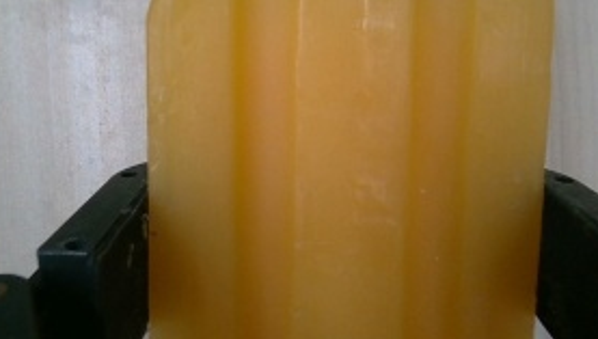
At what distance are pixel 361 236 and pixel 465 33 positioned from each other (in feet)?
0.123

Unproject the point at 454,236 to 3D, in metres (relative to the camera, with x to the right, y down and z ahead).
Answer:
(0.026, 0.011, 0.078)

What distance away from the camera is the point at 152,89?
3.07 inches

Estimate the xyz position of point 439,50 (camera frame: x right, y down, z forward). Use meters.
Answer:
(0.023, -0.020, 0.077)

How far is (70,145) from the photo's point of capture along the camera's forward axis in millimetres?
173

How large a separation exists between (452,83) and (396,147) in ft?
0.047

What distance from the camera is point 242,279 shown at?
78 mm

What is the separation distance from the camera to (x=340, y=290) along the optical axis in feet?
0.251

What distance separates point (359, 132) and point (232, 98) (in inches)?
0.85

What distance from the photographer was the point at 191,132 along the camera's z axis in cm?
7.7

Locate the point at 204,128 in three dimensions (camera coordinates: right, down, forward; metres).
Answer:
(-0.015, -0.007, 0.076)

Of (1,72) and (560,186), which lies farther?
(1,72)

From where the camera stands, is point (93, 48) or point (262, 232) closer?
point (262, 232)

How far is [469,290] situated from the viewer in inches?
3.09

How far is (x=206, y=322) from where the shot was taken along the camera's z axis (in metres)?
0.078

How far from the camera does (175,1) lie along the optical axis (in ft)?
0.248

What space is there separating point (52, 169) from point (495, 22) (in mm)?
159

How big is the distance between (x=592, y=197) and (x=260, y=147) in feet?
0.188

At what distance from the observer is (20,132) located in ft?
0.564

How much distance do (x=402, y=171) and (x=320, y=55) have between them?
0.91 inches

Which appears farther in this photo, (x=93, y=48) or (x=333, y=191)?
(x=93, y=48)
